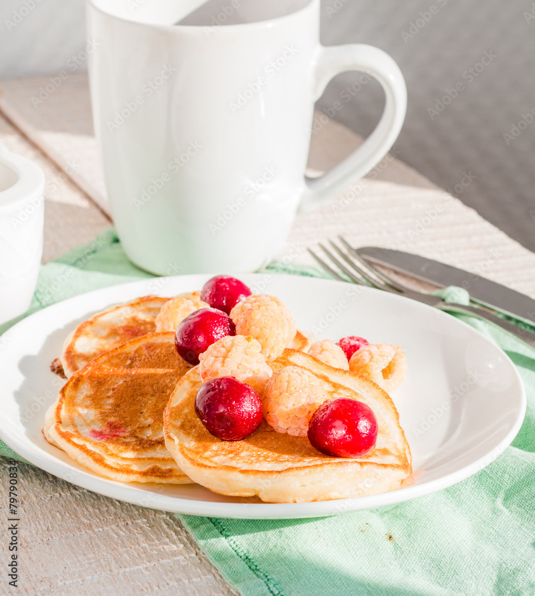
between the spot at column 157, row 356 and the stack of pancake at column 174, row 442 which is further from camera -> The spot at column 157, row 356 is farther.
Which lies at a shorter distance from the camera: the mug handle at column 380, row 133 or the yellow raspberry at column 235, row 362? -> The yellow raspberry is closest.
Distance, the mug handle at column 380, row 133 to the spot at column 157, row 356? Answer in meters. A rough figure will do. -> Estimated: 0.15 metres.
camera-to-spot at column 209, row 294 minus camera-to-spot at column 384, row 446? Answer in meters. A rough figure will do. -> Just about 0.06 metres.
please estimate depth for the pancake at column 287, row 452
Answer in meters. A rough figure will do. -> Somewhere near 0.32 metres.
Find the distance between the red cherry at column 343, row 428 and the camera. Answer in meters. A rough figure will do. -> Roughly 0.31 metres from the viewpoint.
